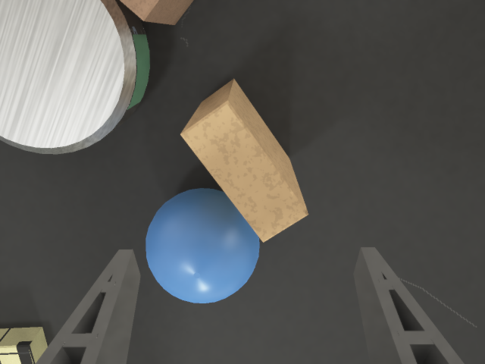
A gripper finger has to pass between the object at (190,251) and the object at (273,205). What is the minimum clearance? 0.9 cm
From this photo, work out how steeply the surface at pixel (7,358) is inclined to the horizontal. 0 degrees
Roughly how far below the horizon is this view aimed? 70 degrees
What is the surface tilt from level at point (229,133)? 0 degrees
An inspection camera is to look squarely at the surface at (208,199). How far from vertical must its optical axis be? 78 degrees
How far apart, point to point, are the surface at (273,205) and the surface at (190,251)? 5.0 cm
